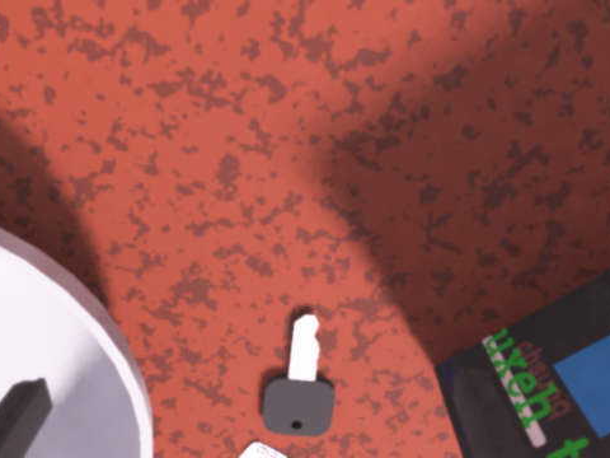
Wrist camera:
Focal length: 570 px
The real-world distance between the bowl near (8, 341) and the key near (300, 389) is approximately 4 in.
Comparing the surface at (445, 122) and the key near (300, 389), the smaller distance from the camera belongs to the surface at (445, 122).
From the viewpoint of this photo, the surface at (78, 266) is 7 in away.
